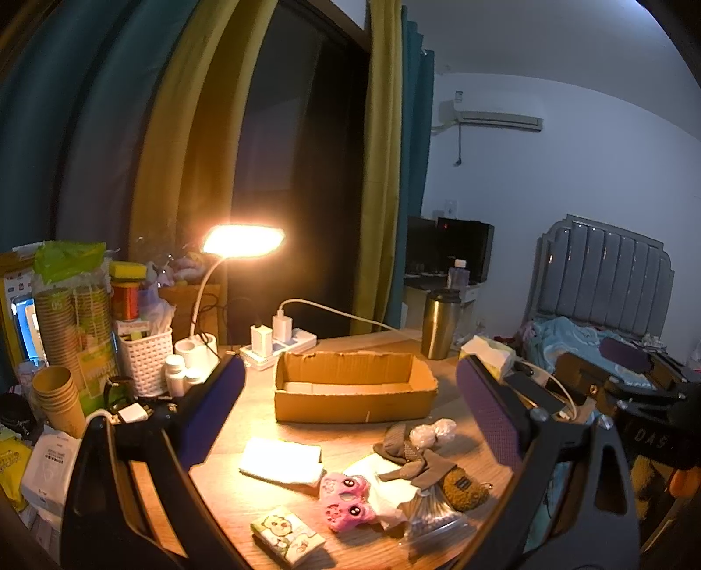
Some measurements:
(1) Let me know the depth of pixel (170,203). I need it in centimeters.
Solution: ~49.3 centimeters
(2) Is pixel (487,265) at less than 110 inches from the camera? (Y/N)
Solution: Y
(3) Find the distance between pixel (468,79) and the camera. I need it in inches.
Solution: ~71.0 inches
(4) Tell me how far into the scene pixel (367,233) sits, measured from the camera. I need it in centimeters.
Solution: ~114.1 centimeters
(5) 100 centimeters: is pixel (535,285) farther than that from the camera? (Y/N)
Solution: Y
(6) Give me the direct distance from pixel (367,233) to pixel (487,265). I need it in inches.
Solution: ~48.5 inches
